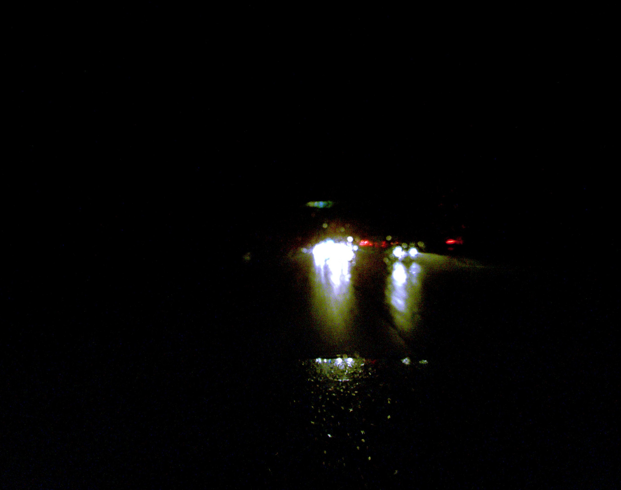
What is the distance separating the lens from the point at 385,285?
27.9 feet

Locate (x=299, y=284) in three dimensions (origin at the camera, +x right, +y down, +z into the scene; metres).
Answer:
(-0.54, 1.57, 9.35)

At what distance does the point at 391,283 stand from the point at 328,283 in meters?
2.57

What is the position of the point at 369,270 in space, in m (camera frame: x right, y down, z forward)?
(3.58, 1.41, 13.48)

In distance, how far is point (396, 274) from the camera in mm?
11215

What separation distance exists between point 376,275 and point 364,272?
1048 mm

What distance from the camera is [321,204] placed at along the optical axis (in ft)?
67.1

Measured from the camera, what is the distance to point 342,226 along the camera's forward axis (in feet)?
9.36

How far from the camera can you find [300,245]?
57905 mm

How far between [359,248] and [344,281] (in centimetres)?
4909

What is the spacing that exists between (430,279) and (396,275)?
5.59 ft

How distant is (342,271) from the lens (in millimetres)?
13130

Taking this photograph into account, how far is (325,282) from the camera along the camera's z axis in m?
9.61

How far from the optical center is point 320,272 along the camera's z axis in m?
12.9

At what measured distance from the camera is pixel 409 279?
9618 millimetres

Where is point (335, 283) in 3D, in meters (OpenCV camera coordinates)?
(1.02, 1.54, 9.35)
